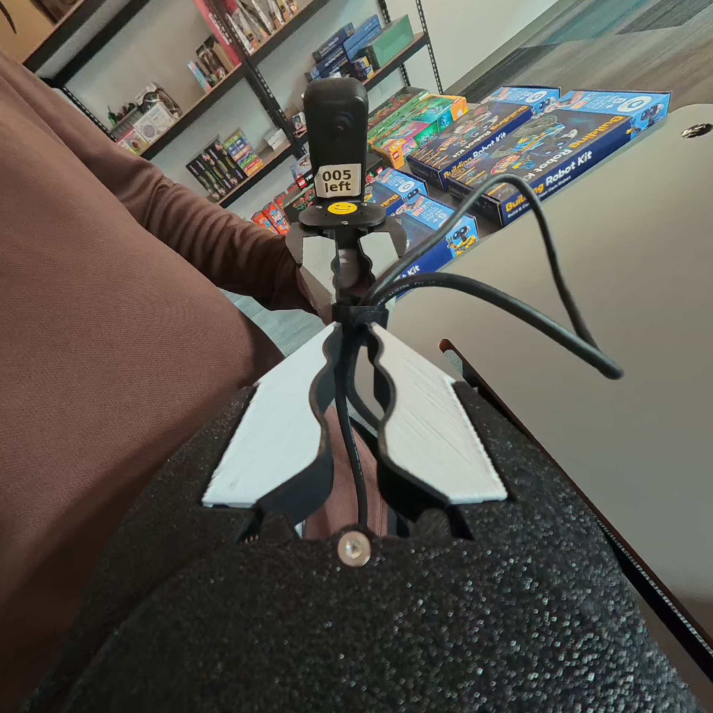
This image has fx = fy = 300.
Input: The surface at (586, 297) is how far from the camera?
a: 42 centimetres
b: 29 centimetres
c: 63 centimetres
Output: a: 42 centimetres
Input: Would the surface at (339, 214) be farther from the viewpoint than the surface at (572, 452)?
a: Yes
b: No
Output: b: No
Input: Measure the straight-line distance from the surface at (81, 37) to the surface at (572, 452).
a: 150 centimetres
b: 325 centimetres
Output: b: 325 centimetres
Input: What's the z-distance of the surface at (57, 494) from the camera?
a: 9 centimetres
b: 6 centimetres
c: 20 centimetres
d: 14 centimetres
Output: d: 14 centimetres
